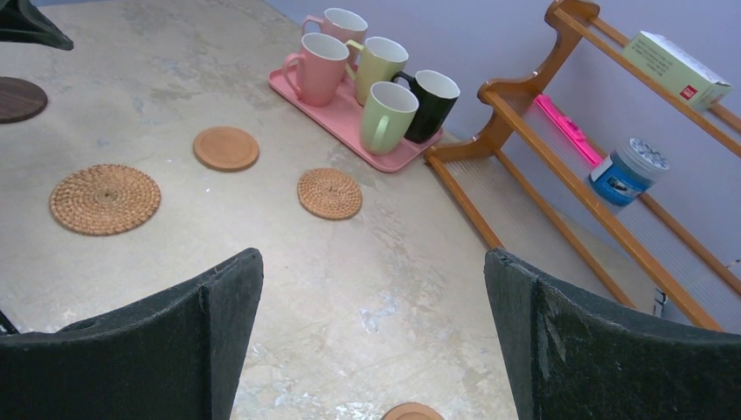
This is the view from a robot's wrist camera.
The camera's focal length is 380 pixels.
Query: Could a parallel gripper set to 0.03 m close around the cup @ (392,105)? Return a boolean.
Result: False
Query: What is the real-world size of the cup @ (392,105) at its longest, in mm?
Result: 123 mm
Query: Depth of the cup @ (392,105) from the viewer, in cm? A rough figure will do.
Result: 63 cm
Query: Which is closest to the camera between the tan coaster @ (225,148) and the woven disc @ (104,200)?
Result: The woven disc
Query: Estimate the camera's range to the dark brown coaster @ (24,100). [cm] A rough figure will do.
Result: 49 cm
